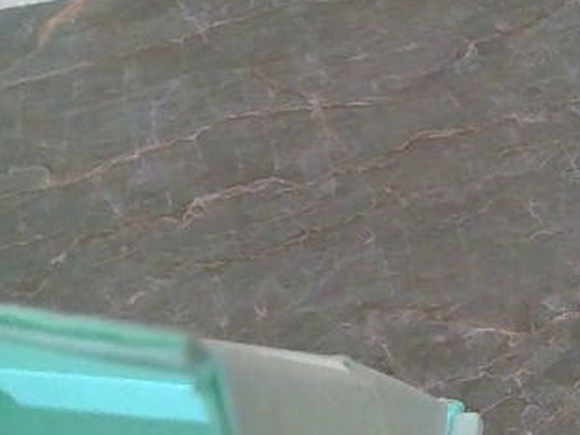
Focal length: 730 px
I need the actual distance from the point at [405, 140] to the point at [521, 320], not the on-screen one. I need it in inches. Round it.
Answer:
3
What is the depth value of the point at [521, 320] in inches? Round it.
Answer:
8
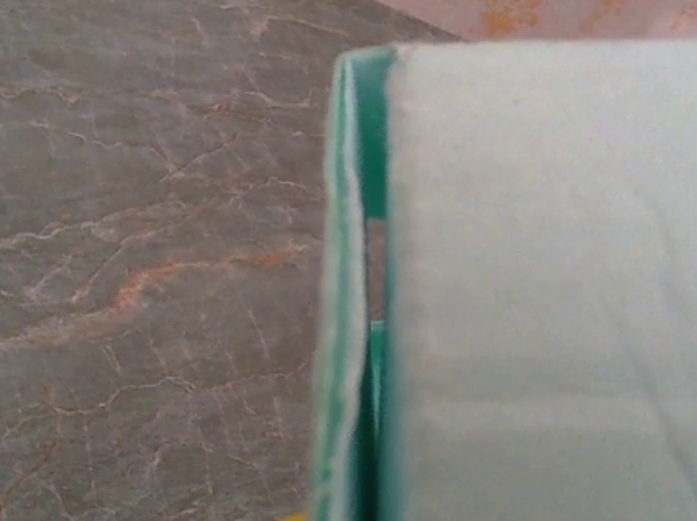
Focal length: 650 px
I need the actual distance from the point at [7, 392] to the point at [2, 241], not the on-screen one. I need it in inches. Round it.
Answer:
2
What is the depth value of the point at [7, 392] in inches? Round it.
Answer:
8
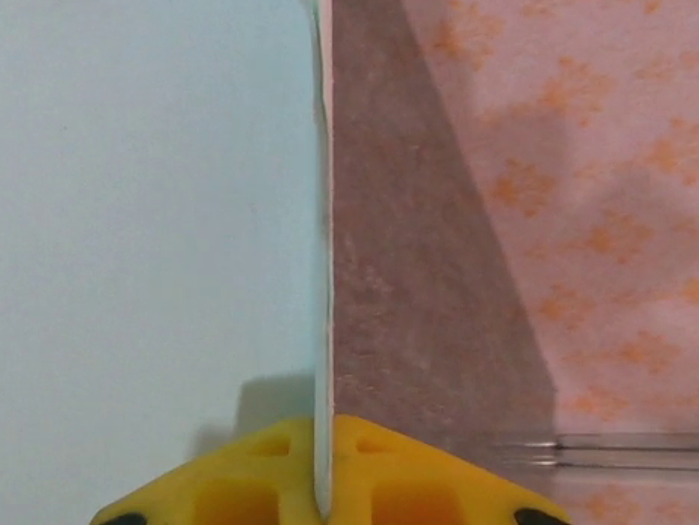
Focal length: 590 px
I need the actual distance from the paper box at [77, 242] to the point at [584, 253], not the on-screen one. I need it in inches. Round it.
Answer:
20
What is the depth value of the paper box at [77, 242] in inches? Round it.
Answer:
4
